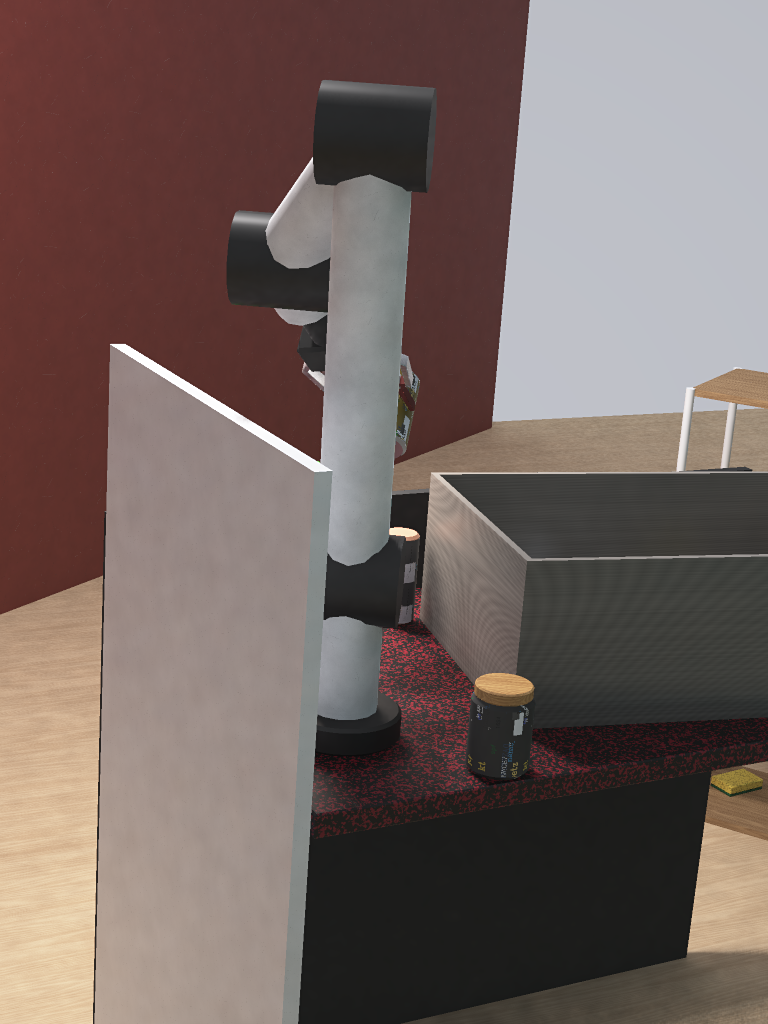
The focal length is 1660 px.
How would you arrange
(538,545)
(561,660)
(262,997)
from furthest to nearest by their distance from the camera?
(538,545) > (561,660) > (262,997)

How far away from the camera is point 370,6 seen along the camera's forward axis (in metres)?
5.708

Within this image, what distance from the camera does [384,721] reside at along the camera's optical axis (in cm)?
196.7

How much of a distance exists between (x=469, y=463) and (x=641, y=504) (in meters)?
4.185

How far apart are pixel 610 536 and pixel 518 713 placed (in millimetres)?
629

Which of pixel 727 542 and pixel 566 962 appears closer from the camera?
pixel 727 542

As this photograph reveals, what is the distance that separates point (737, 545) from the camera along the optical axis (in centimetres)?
252.1

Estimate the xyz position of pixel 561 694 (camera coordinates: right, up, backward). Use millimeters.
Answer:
(220, -226, -2061)

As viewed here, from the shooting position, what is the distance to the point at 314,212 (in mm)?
1820

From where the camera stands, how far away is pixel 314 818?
5.912ft

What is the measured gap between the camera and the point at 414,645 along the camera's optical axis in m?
2.315

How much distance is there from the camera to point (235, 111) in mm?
5142

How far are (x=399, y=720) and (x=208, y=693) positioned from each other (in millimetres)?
230

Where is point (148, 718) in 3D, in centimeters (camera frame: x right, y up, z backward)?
(-31.1, -27.3, -219.3)

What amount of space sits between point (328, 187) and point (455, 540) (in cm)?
63.0

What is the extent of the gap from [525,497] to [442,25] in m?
4.172

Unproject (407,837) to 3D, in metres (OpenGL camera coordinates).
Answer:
(0.039, -0.540, -2.758)

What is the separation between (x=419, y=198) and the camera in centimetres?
628.3

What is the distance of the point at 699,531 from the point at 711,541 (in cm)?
2.7

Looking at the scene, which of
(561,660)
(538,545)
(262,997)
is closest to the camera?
(262,997)

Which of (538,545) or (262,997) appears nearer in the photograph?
(262,997)

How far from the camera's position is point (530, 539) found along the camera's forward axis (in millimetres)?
2425
